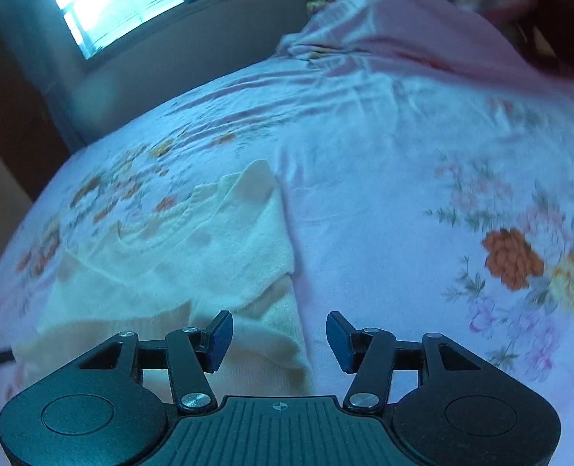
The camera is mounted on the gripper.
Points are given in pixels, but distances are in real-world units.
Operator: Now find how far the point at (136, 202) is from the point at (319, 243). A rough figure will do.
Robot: 35 cm
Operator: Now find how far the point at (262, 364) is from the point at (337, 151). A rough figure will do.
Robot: 28 cm
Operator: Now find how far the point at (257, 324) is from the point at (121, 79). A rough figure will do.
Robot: 202 cm
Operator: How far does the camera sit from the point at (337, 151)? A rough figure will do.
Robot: 36 cm
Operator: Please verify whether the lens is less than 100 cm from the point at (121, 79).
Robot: no
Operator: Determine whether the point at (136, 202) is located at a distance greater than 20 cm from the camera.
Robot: yes
